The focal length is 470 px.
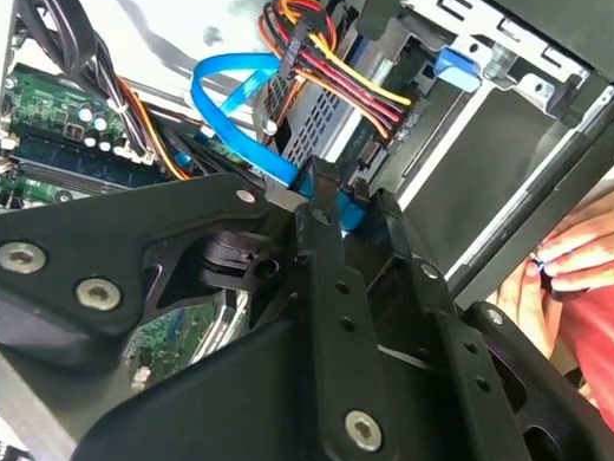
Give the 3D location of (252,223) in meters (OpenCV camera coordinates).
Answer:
(-0.013, -0.002, 0.113)

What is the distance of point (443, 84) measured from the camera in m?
0.177

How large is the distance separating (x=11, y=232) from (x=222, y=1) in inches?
9.98

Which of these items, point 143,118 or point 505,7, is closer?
point 505,7

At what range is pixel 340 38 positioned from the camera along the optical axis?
22.2 centimetres

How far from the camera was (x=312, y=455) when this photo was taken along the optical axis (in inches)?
2.45

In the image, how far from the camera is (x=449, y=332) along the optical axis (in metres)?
0.095

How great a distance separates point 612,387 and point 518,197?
1.882 ft

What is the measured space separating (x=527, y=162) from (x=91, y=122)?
25.5 cm

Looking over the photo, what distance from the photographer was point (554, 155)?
7.52 inches

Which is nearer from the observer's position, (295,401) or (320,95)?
(295,401)

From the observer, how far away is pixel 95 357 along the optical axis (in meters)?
0.069

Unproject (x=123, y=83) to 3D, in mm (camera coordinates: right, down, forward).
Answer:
(-94, -75, 239)

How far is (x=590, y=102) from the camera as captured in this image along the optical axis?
17.5 cm

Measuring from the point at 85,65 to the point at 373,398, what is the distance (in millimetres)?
212

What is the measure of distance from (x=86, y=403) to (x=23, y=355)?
0.012m

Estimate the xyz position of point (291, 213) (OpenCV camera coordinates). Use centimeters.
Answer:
(-0.4, -0.5, 12.6)

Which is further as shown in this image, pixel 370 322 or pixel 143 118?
pixel 143 118

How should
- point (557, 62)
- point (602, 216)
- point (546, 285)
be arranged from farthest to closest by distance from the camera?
point (546, 285) > point (602, 216) > point (557, 62)

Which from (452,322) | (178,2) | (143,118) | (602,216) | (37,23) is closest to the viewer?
(452,322)

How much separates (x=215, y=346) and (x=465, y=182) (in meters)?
0.218

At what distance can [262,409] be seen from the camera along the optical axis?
70 mm

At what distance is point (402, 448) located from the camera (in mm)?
74
